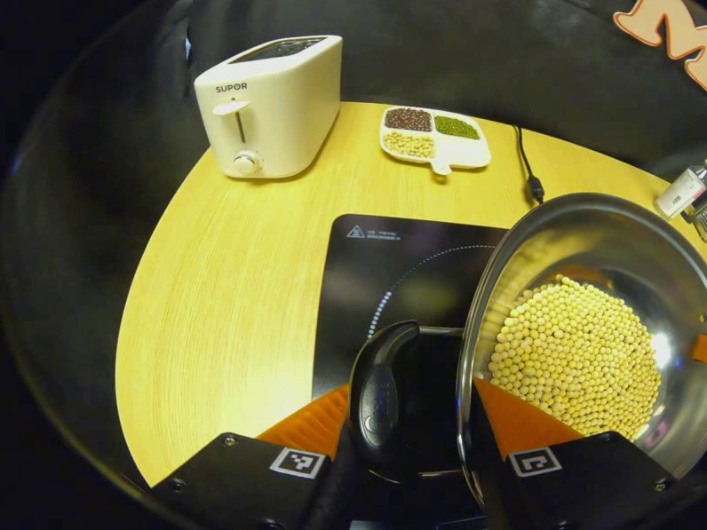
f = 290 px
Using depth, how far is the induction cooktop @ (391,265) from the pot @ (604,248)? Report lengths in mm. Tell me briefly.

Roughly 170 millimetres in a straight line.

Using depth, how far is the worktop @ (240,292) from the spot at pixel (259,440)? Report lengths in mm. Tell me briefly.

Roughly 192 millimetres in a straight line.

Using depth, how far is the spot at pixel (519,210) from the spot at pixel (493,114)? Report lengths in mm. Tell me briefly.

Roughly 252 millimetres in a straight line.

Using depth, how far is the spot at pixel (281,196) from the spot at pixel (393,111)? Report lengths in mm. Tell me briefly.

Roughly 247 millimetres in a straight line.

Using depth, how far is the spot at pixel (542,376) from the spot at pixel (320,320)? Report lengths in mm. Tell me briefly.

Roughly 154 millimetres in a straight line.

